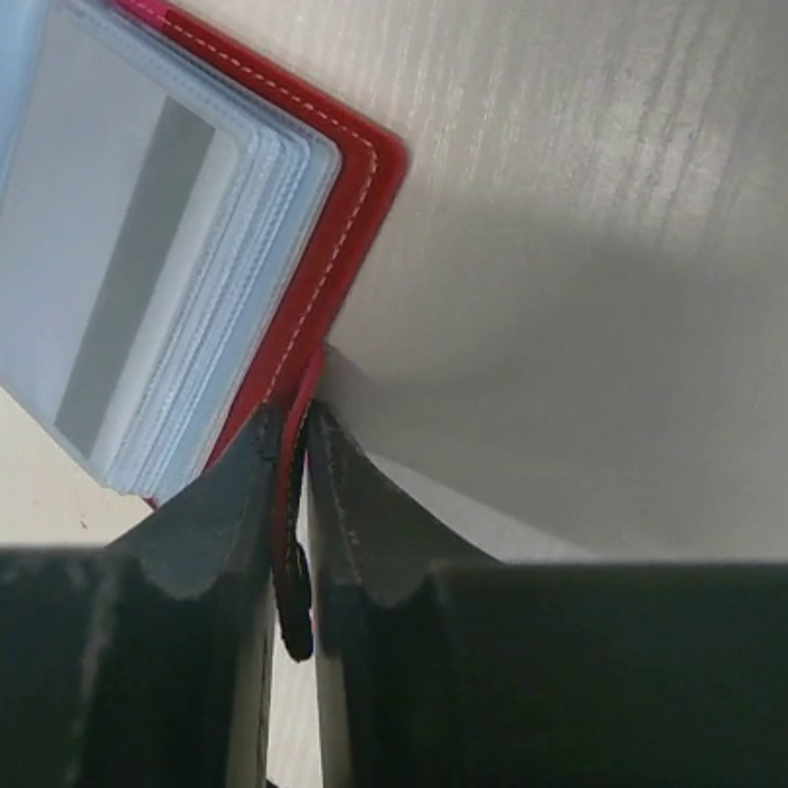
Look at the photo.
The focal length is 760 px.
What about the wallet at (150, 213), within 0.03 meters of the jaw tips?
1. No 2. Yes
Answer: 1.
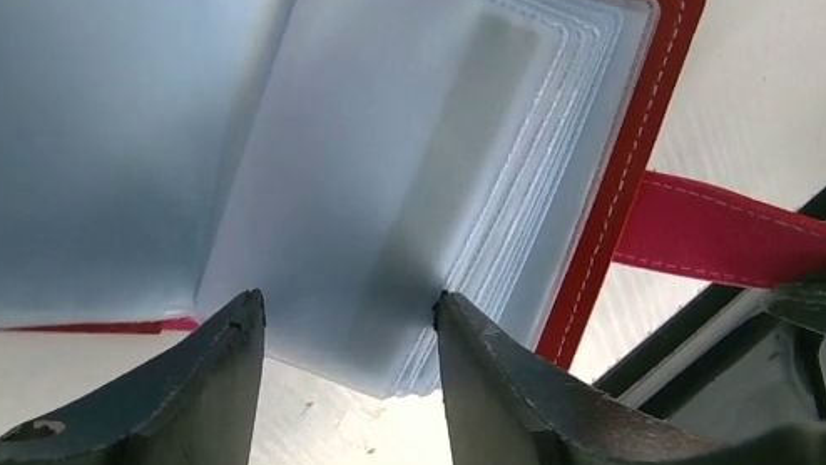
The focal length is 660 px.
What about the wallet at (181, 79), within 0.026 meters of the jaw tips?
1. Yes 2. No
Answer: 2.
